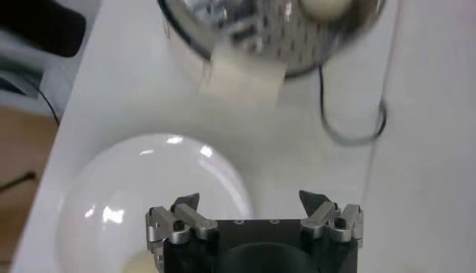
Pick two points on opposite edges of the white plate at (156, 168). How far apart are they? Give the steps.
Real size: about 28.9 cm
Edge pixels: (56, 234), (227, 162)
Size in pixels = sqrt((227 - 56)^2 + (234 - 162)^2) = 186 px
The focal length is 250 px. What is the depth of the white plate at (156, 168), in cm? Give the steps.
Distance from the camera = focal length * real size / size in pixels = 250 * 28.9 / 186 = 38.8 cm
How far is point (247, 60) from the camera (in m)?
0.262
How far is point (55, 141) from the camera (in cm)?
39.9
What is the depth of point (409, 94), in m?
0.548
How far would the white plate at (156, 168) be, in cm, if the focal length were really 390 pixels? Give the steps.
Distance from the camera = focal length * real size / size in pixels = 390 * 28.9 / 186 = 60.6 cm
